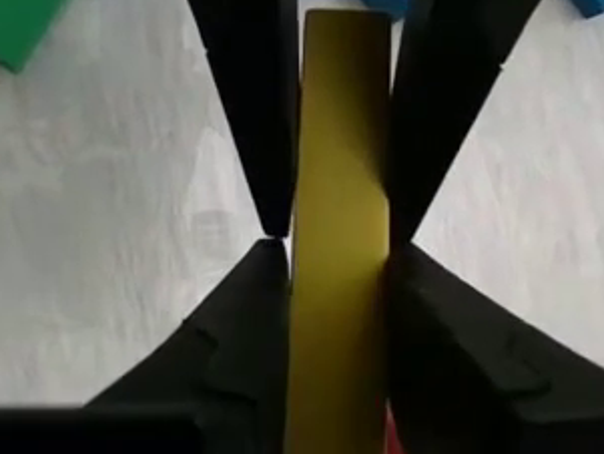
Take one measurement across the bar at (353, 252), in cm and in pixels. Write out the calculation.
Actual span ≈ 1.4 cm
Endpoints: (294, 250), (389, 254)
Apparent span = √((389 - 294)² + (254 - 250)²) = 95 px
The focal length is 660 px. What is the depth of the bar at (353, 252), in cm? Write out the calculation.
Depth = focal length · actual span / apparent span = 660 · 1.4 / 95 = 9.7 cm
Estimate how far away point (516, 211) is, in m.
0.300
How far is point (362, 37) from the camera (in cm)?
11.1
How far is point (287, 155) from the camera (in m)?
0.100
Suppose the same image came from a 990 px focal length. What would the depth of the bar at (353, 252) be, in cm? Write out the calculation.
Depth = focal length · actual span / apparent span = 990 · 1.4 / 95 = 14.6 cm
